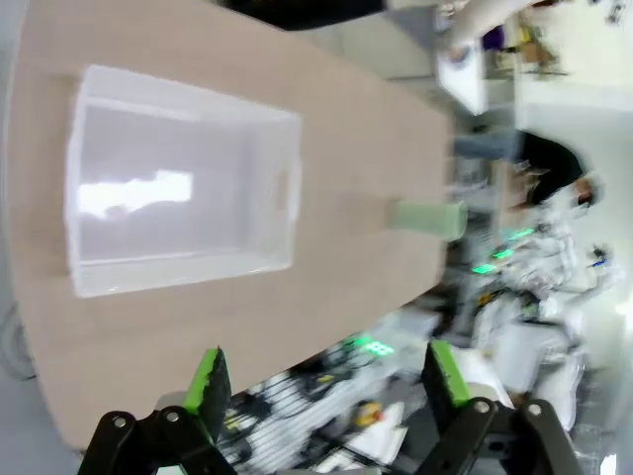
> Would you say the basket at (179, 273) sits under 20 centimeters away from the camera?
no
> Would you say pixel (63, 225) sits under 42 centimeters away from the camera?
yes
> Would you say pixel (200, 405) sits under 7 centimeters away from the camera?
no
